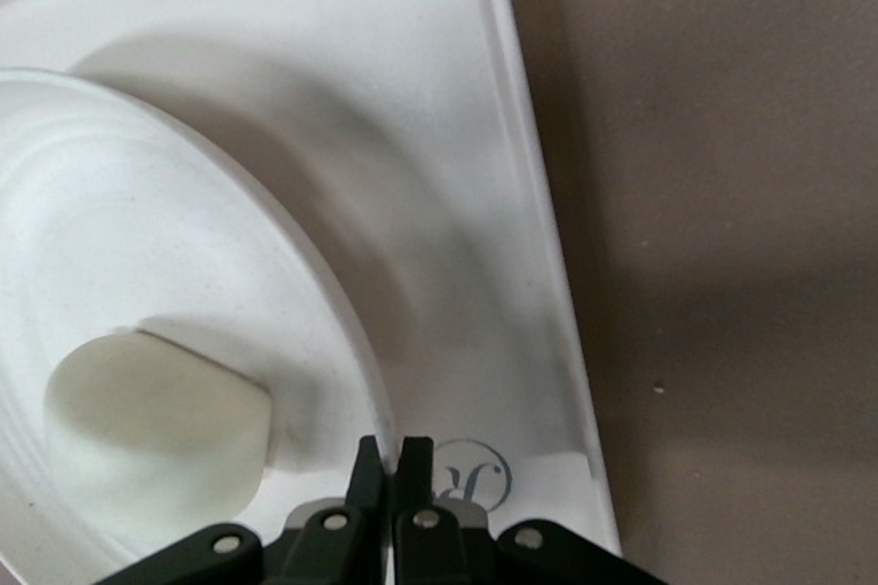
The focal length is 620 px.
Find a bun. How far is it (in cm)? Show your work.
Pixel: (158, 412)
Endpoints: (44, 397), (256, 493)
Size in pixels = sqrt((256 - 44)^2 + (493 - 397)^2) = 233 px
Actual size ≈ 6.5 cm
Distance from the camera = focal length * actual size / size in pixels = 620 * 6.5 / 233 = 17.3 cm
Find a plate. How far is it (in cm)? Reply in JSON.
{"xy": [98, 224], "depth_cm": 19.2}
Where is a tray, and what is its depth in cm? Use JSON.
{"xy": [450, 145], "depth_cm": 14.9}
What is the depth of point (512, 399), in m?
0.168
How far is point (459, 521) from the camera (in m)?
0.126
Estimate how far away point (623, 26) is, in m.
0.128
